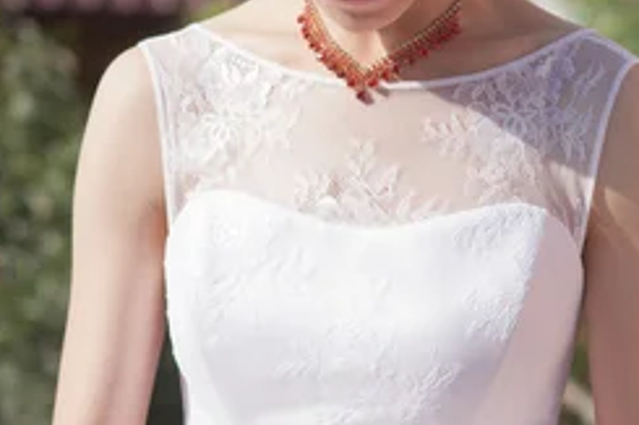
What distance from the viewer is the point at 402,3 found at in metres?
2.04

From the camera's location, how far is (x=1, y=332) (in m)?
4.34

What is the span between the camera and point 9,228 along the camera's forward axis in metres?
4.67

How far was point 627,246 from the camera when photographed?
2114mm

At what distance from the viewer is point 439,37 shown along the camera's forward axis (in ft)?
7.37

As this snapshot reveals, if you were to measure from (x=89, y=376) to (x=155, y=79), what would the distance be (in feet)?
1.11

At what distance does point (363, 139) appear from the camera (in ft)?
7.20

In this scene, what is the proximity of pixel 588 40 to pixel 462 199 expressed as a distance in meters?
0.24

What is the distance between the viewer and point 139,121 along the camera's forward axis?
2.22 meters

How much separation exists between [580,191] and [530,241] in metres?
0.09

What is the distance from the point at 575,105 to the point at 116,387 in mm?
564

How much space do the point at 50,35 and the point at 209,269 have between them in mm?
4670

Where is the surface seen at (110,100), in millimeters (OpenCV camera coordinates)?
(-226, -121, 2244)

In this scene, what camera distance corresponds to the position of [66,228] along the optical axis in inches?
182

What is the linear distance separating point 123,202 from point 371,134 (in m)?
0.27

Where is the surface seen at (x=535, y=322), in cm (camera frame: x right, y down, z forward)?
(22, 11, 211)

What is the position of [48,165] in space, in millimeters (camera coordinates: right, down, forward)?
(-616, -106, 4709)

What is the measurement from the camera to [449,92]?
2218 mm
